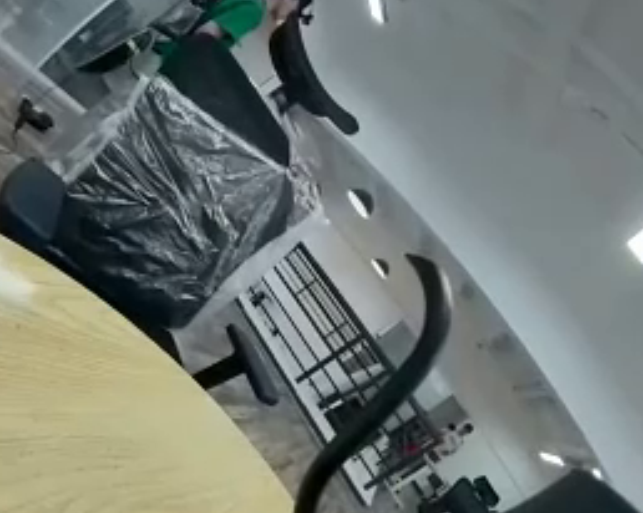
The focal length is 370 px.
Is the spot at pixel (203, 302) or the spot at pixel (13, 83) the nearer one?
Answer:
The spot at pixel (203, 302)
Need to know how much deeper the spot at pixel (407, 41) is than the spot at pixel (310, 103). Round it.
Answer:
357 cm
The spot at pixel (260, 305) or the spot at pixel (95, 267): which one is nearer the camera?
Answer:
The spot at pixel (95, 267)
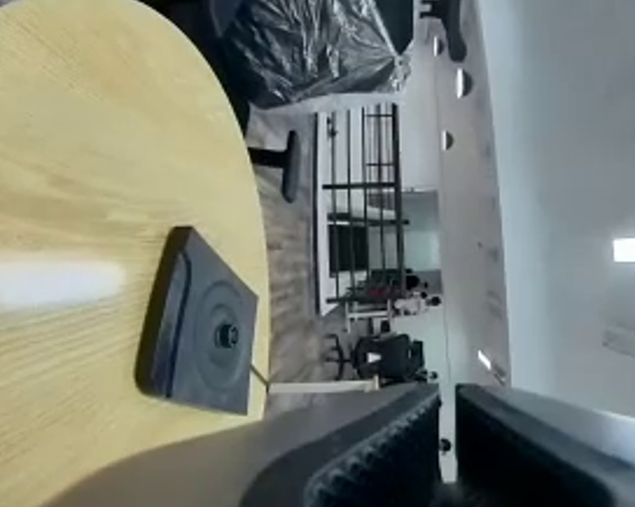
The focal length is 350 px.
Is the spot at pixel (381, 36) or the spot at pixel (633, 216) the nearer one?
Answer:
The spot at pixel (381, 36)
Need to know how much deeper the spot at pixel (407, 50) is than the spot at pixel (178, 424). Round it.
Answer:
67 cm
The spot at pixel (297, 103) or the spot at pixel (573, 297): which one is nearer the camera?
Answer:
The spot at pixel (297, 103)
